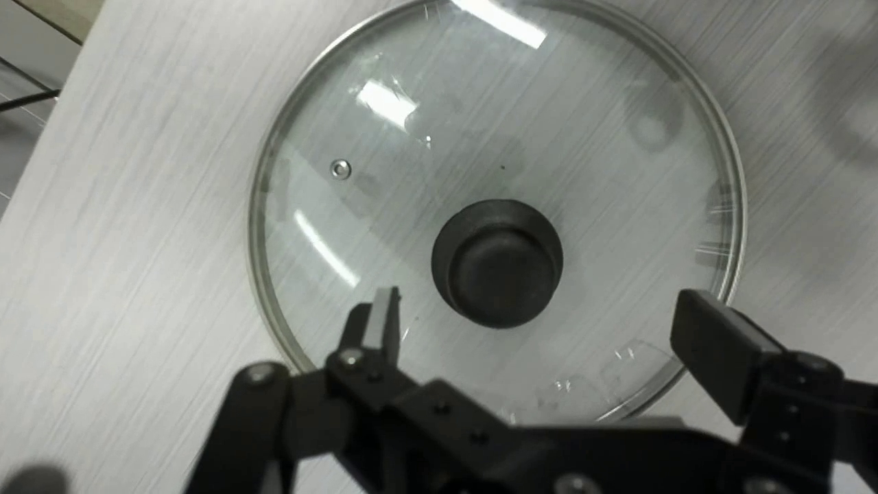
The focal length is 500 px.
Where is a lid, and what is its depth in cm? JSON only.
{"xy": [498, 169], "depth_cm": 25.8}
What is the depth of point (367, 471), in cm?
11.2
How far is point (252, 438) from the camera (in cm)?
9.2
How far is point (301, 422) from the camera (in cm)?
11.1
